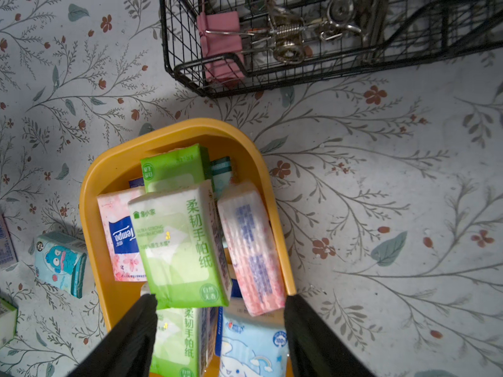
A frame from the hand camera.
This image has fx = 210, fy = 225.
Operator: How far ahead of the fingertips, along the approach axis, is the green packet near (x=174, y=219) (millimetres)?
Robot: 49 millimetres
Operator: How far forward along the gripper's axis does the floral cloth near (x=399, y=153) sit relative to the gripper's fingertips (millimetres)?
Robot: 105 millimetres
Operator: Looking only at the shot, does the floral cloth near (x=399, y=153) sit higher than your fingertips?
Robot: Yes
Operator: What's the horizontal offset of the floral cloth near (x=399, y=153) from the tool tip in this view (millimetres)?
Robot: Right 144 millimetres
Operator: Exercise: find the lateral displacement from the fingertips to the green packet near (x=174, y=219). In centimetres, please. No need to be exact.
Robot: Left 3 centimetres
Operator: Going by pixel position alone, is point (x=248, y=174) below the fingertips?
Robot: No
